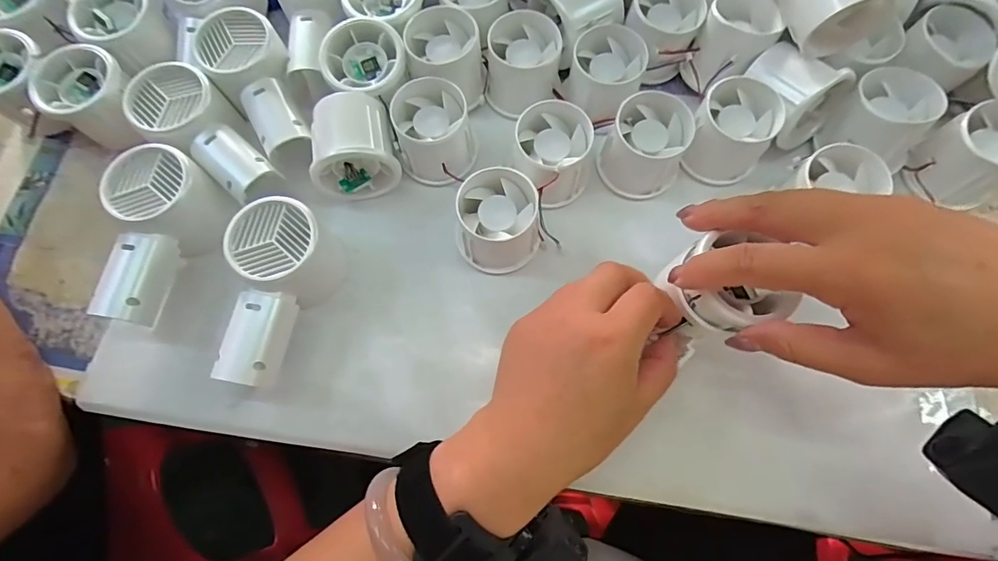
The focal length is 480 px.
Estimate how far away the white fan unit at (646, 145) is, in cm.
33.4
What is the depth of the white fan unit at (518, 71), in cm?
35.4
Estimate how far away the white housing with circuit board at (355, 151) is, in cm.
33.2
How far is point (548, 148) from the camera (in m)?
0.305
